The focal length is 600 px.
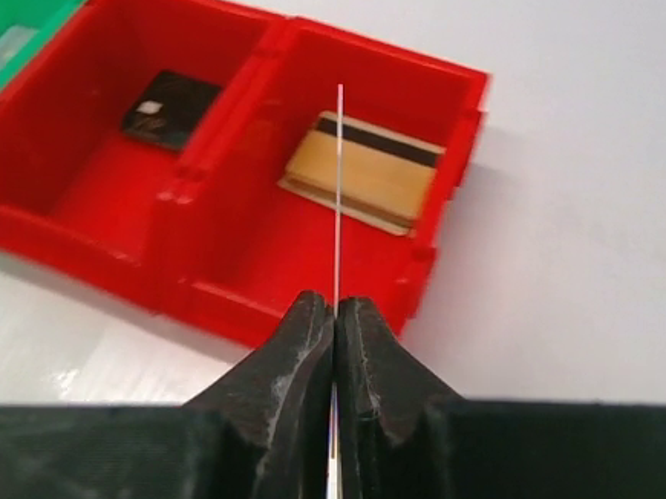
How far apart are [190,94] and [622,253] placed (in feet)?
0.965

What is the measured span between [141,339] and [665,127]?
0.366 meters

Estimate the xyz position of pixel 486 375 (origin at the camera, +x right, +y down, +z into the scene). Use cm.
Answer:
(8.2, 6.7, 32.0)

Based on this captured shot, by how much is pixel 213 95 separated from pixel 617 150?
27.3cm

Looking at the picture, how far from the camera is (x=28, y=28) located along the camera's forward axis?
0.429 meters

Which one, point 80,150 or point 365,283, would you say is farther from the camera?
point 80,150

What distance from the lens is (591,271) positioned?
351 mm

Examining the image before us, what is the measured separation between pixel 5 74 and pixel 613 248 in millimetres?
362

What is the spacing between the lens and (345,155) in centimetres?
37.2

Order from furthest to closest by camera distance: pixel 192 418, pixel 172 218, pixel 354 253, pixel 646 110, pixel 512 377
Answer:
pixel 646 110 → pixel 354 253 → pixel 512 377 → pixel 172 218 → pixel 192 418

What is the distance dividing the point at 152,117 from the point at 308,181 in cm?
11.8

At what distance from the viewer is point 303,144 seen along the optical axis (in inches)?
14.82

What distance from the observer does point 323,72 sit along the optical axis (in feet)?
1.187

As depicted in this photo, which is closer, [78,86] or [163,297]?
[163,297]

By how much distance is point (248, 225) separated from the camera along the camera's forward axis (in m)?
0.353

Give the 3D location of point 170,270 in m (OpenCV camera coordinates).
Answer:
(-0.080, 0.010, 0.297)

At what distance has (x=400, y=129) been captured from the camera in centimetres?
37.9

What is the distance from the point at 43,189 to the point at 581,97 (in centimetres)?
36.1

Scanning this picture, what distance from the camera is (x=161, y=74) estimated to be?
0.412 m

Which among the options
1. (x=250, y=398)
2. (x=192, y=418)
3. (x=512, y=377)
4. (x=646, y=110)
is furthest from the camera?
(x=646, y=110)

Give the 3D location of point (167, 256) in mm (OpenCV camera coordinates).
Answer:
(-81, 3, 295)

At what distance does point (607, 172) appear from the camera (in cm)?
38.6

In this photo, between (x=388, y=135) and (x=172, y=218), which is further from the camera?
(x=388, y=135)
